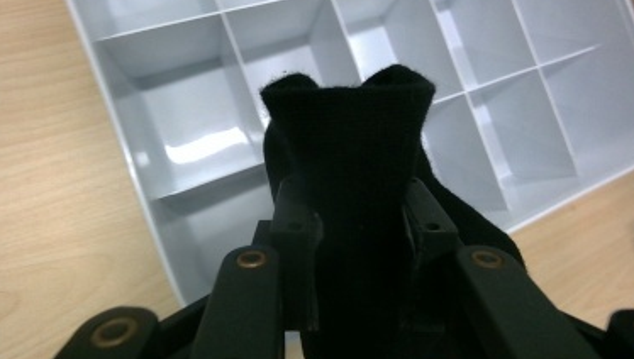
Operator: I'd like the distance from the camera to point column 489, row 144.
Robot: 28.7 cm
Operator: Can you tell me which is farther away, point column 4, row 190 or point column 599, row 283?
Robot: Point column 599, row 283
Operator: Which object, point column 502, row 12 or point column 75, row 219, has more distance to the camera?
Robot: Point column 502, row 12
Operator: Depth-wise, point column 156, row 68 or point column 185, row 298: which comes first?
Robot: Point column 185, row 298
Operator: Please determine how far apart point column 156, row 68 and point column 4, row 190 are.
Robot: 10.6 cm
